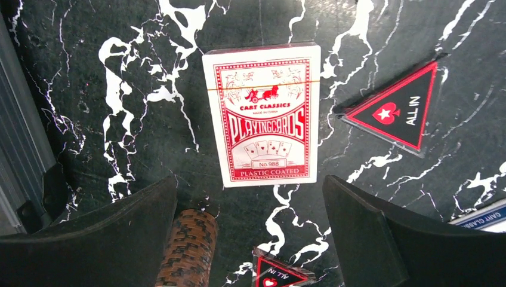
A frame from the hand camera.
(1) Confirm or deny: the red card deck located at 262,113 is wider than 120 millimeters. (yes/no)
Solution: No.
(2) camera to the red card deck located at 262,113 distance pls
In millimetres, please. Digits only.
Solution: 157
